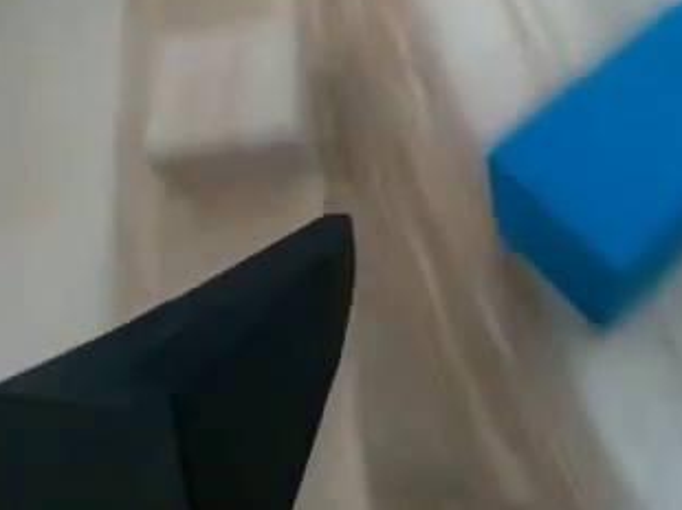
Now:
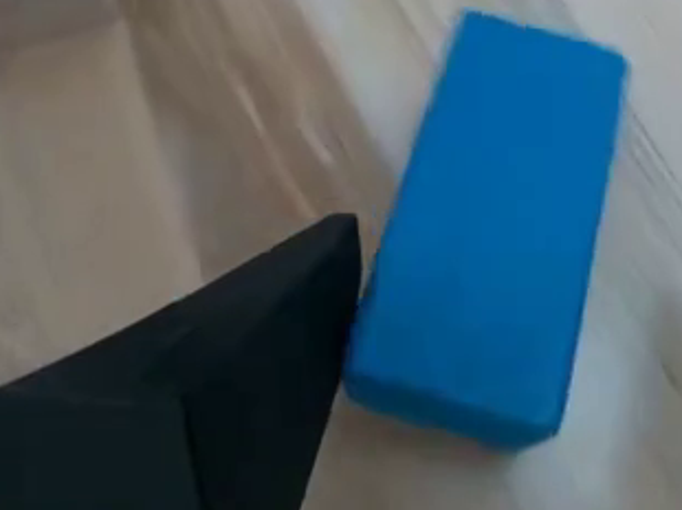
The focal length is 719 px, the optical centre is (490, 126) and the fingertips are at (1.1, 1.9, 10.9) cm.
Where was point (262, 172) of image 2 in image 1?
[436, 351]
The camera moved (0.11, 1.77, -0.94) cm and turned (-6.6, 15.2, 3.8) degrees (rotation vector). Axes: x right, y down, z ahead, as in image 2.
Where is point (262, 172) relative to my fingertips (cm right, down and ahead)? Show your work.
Same point in image 1: (436, 351)
Lens distortion: small
Corrected for the turn = (436, 351) rotated by (6.6, -15.2, -3.8) degrees = (253, 282)
Disparity in y = 282 - 172 = 110 px
Pixels from centre = 282 - 126 = 156 px
Depth = (focal length × move down - pixels from centre × move ahead) / disparity = (719 × 1.77 - 156 × (-0.94)) / 110 = (1272.63 - (-146.64)) / 110 = 1419.27 / 110 = 12.9 cm
Right of the camera = (x - centre x) × depth / focal length = (262 - 490) × 12.9 / 719 = -4.1 cm
Down from the camera = (y - centre y) × depth / focal length = (172 - 126) × 12.9 / 719 = 0.8 cm
From the fingertips = (right, down, depth) - fingertips = (-4.1, 0.8, 12.9) - (1.1, 1.9, 10.9) = (-5.2, -1.1, 2.0) cm
Between the fingers? no
